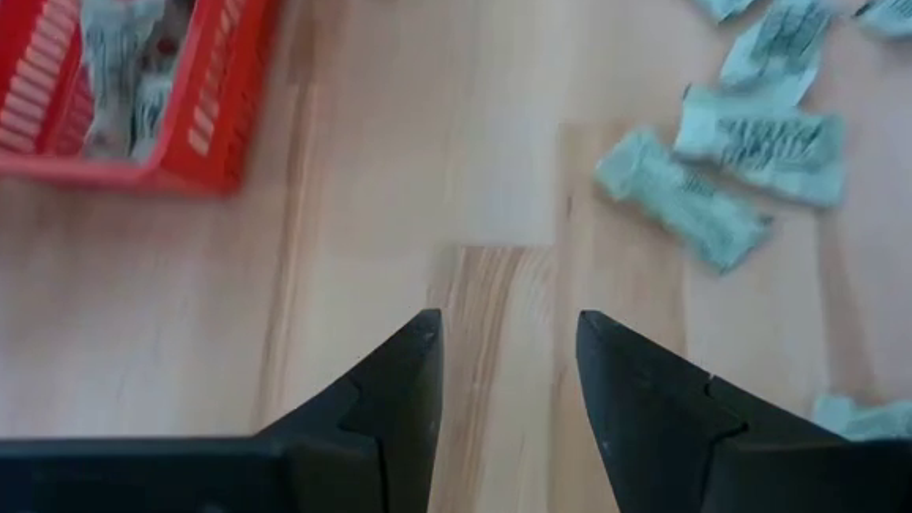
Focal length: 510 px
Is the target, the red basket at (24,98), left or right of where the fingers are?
Left.

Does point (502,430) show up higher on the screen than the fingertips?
No.

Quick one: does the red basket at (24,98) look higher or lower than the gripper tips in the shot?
Higher.

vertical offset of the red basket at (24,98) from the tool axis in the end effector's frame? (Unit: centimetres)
Up 4.1 cm.

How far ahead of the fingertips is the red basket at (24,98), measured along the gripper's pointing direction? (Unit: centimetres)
10.9 cm.

